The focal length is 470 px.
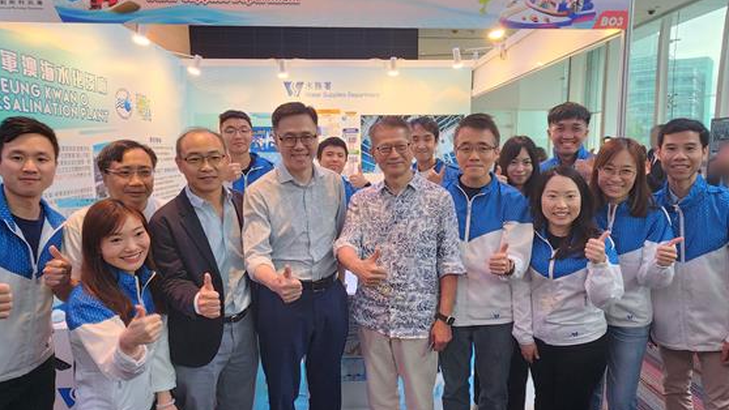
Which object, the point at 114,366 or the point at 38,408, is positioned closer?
the point at 114,366

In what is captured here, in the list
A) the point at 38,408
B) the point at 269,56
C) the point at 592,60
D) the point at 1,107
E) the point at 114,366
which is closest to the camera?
the point at 114,366

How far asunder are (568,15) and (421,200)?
56.9 inches

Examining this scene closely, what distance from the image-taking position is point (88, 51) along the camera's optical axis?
3.64m

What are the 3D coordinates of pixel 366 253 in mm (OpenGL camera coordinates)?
(11, -208, -1950)

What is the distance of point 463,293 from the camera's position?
79.2 inches

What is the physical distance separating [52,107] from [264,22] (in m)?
1.78

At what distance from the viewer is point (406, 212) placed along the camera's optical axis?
1.92m

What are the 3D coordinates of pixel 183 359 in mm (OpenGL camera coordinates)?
(-696, -600, -1795)

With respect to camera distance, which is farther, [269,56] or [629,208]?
[269,56]

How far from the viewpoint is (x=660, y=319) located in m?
1.94

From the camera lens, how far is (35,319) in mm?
1611

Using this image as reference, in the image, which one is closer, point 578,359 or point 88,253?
point 88,253

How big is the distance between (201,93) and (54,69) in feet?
8.13

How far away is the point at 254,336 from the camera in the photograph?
2.03 metres

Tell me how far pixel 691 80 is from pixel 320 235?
896cm

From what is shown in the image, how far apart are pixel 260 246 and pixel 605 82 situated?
28.2ft

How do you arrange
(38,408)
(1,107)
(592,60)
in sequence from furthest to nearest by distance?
1. (592,60)
2. (1,107)
3. (38,408)

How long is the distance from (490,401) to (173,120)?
14.9 feet

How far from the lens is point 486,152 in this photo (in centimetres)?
196

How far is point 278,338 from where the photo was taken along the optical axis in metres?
1.93

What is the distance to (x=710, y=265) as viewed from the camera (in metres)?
1.83

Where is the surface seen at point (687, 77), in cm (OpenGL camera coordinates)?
(585, 229, -833)
